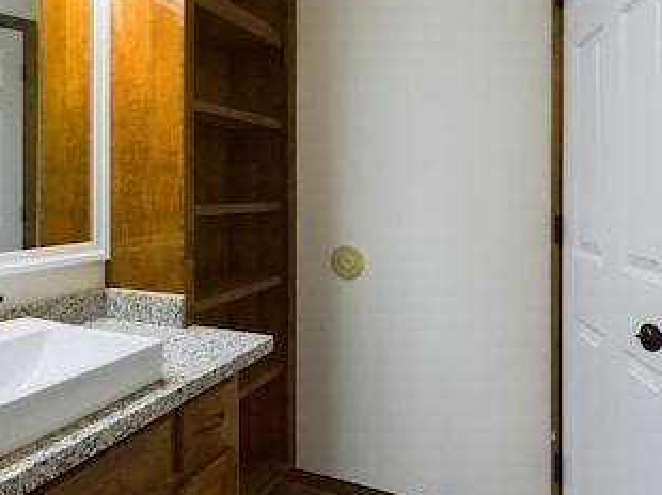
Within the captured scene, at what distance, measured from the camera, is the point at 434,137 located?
200 centimetres

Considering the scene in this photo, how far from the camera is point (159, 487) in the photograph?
1.05 metres

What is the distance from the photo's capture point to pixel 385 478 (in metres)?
2.17

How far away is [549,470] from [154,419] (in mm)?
1477

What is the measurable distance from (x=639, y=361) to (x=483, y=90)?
1020 mm

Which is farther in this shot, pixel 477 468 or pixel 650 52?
pixel 477 468

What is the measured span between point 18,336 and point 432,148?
150cm

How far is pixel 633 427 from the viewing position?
1362 millimetres

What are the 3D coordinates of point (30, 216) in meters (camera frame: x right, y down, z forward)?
(-0.83, -0.09, 1.35)

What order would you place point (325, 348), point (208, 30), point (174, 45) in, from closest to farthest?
point (174, 45) < point (208, 30) < point (325, 348)

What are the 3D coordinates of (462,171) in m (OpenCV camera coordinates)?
(0.45, -0.28, 1.98)

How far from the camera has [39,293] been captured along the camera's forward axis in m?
1.37

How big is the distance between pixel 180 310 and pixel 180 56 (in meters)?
0.74

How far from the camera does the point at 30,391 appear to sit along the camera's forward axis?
2.54 feet

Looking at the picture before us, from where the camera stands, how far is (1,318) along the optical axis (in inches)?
48.8

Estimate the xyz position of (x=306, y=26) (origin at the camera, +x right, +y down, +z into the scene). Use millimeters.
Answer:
(-118, -915, 2125)

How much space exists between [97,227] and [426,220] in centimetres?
117

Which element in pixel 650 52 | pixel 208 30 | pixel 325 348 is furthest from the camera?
pixel 325 348

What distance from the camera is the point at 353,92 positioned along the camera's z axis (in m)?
2.09

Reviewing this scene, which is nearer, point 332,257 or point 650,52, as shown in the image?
point 650,52

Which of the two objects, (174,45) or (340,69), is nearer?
(174,45)

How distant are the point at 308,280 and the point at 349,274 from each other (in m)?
0.18

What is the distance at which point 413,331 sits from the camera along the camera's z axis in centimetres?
209
